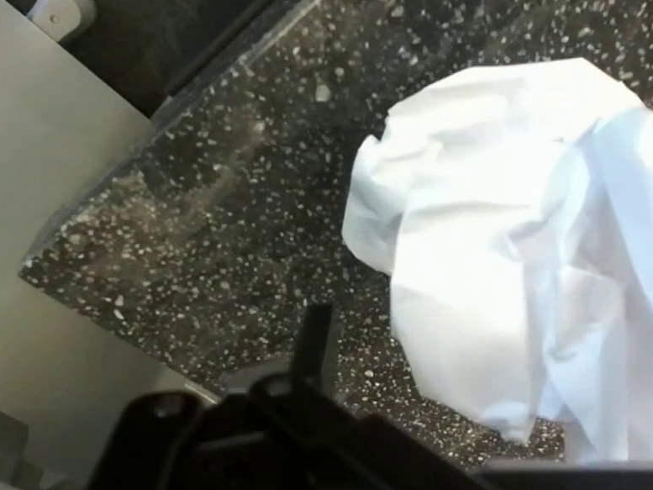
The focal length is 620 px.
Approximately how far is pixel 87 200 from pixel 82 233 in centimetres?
1.2

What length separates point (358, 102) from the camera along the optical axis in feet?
0.643

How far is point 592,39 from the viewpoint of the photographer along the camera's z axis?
0.606ft

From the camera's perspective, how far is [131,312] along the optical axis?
0.244m

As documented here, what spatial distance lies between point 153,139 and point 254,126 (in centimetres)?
3.3

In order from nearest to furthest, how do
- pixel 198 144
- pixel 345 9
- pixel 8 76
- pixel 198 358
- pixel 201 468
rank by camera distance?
1. pixel 201 468
2. pixel 345 9
3. pixel 198 144
4. pixel 198 358
5. pixel 8 76

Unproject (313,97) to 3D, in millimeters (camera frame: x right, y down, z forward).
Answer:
(-4, -46, 195)

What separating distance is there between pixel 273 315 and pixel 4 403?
424 mm

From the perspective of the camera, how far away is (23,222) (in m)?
0.715

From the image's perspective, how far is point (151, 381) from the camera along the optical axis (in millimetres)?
712

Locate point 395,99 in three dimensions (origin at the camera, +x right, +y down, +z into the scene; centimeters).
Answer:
(2.2, -4.6, 19.5)

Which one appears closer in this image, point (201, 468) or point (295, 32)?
point (201, 468)

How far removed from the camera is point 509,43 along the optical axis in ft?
0.607

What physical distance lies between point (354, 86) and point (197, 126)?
2.02 inches

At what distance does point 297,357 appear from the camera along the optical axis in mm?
128

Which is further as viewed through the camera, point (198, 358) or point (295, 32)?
point (198, 358)

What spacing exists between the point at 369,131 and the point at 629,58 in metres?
0.087

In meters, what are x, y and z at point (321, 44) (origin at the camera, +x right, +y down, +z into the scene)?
(-0.001, -0.060, 0.185)

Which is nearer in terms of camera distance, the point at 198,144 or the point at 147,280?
the point at 198,144

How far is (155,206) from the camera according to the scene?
0.711ft

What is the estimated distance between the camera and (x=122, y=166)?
0.211m

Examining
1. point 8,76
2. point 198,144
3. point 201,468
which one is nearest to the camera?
point 201,468
